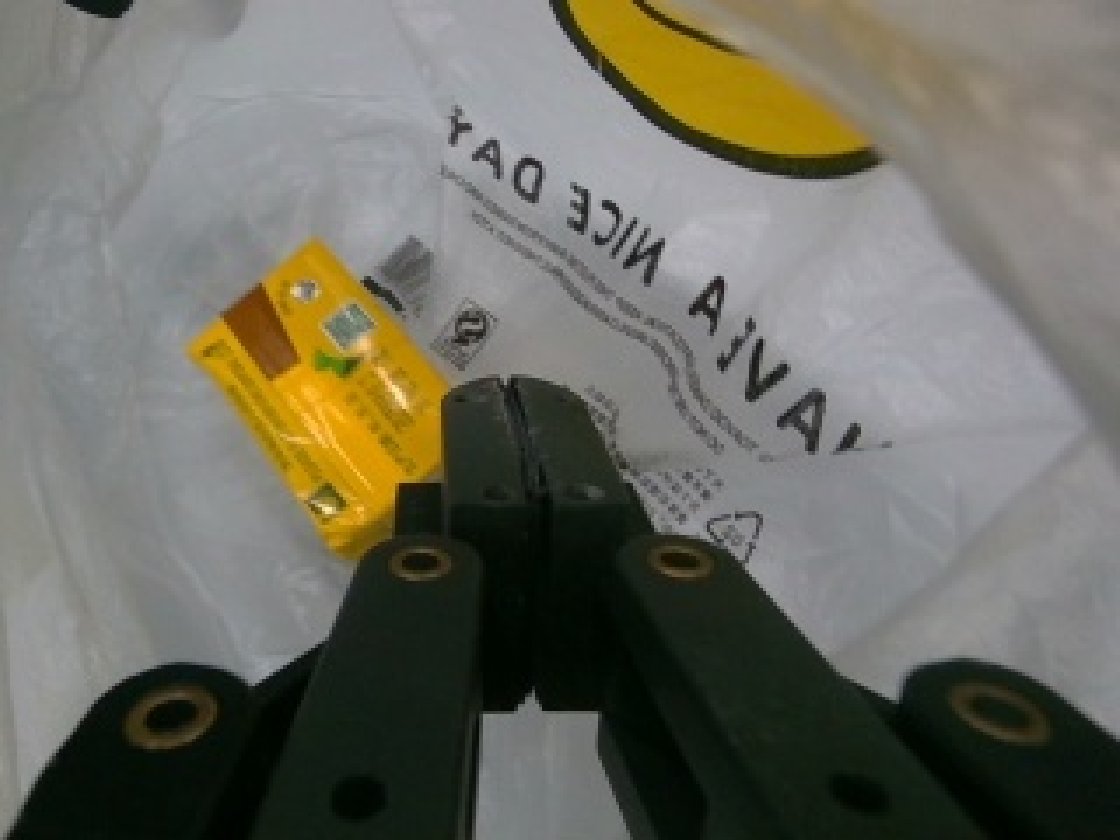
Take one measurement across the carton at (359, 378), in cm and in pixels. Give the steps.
True size ≈ 3.9 cm
Opposite edges: (267, 452), (410, 339)
Size in pixels = √((410 - 267)² + (452 - 339)²) = 182 px
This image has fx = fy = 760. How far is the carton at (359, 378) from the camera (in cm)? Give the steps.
Depth = focal length × true size / size in pixels = 760 × 3.9 / 182 = 16.3 cm
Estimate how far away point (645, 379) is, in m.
0.246
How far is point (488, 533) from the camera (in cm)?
8.0
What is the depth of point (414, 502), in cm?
9.3
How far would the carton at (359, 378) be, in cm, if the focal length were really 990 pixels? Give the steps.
Depth = focal length × true size / size in pixels = 990 × 3.9 / 182 = 21.2 cm
